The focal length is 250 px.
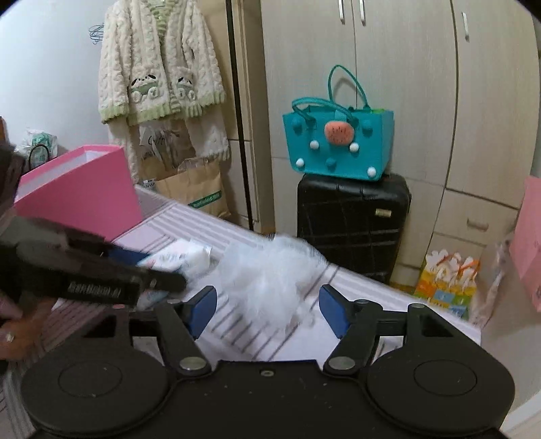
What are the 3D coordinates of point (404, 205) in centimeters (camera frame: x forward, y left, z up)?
(64.0, -39.4, 8.5)

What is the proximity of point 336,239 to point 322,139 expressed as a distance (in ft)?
1.04

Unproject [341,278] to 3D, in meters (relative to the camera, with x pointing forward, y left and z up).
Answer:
(0.217, -0.067, -0.039)

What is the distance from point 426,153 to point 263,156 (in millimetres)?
762

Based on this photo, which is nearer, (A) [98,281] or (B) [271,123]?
(A) [98,281]

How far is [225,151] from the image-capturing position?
1223mm

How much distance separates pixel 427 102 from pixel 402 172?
0.27 metres

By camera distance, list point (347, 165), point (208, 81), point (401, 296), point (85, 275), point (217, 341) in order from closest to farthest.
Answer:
point (85, 275) → point (217, 341) → point (401, 296) → point (347, 165) → point (208, 81)

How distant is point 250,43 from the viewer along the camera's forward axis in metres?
0.90

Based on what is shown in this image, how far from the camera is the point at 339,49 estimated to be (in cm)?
65.1

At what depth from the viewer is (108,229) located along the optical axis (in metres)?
0.28

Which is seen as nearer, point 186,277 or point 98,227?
point 186,277

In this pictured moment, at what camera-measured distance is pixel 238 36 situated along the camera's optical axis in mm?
874

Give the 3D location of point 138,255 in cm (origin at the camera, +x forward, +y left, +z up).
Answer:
(21.7, 12.1, -2.0)

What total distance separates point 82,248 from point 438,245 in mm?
1067

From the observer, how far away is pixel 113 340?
6.0cm

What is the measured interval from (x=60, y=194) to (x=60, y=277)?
7.15 inches

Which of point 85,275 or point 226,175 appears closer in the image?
point 85,275

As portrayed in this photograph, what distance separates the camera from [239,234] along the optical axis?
0.927 feet

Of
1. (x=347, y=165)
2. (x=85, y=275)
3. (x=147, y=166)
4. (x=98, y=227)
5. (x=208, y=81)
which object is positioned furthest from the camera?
(x=147, y=166)

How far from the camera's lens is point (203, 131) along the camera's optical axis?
1131 mm

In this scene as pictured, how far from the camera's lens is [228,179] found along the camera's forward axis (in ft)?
4.50

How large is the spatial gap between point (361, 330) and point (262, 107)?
4.019 ft
